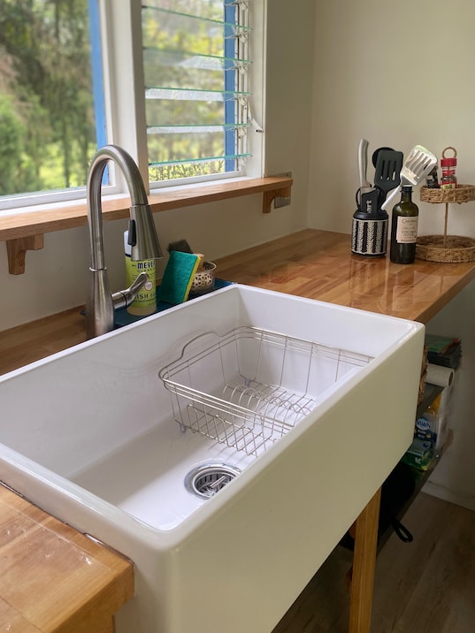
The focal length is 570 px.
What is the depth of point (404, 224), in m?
1.57
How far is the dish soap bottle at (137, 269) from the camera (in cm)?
121.4
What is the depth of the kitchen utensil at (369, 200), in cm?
165.7
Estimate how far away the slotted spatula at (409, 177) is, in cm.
154.9
